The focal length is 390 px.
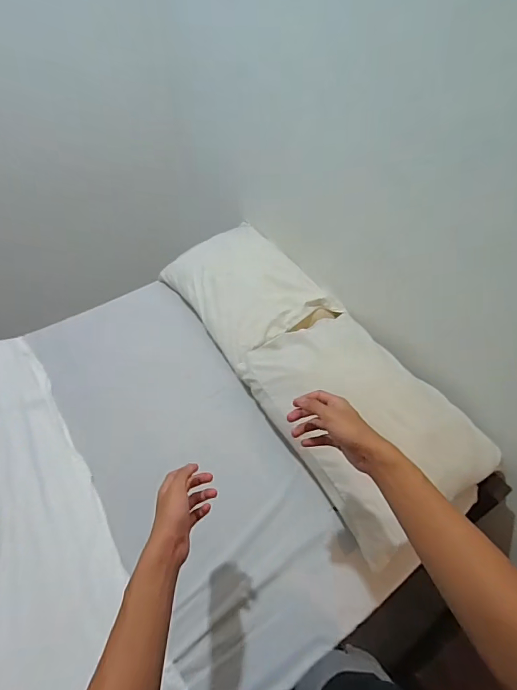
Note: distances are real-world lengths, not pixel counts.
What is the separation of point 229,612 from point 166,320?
0.954 meters

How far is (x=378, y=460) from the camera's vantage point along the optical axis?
0.504 meters

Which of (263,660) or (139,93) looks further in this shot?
(139,93)

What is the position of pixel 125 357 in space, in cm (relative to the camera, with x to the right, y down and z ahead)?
(-47.1, 4.5, 137.3)

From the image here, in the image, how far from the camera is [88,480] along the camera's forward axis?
3.079 ft

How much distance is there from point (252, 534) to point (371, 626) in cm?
65.7

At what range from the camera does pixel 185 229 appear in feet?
4.978

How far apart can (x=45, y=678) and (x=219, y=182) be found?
1486 millimetres

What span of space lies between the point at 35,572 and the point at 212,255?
3.209ft

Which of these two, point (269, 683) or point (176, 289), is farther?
point (176, 289)

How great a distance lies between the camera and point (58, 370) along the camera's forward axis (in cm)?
129.4

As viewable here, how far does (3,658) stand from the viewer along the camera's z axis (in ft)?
2.264

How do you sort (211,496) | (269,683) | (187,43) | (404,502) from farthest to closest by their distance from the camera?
(187,43) → (269,683) → (211,496) → (404,502)

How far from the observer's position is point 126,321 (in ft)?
4.606

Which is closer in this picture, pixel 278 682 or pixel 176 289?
pixel 278 682

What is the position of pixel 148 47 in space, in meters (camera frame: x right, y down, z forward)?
(-0.366, -0.989, 1.293)

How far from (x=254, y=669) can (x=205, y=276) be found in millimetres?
1005

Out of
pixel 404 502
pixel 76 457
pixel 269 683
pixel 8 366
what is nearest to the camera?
pixel 404 502

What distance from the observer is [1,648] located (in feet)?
2.287

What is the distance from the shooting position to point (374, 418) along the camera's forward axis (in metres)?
0.859

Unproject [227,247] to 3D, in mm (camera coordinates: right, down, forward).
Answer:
(-105, -335, 1330)

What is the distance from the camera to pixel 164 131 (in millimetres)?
1406

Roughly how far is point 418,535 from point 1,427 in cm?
101.4
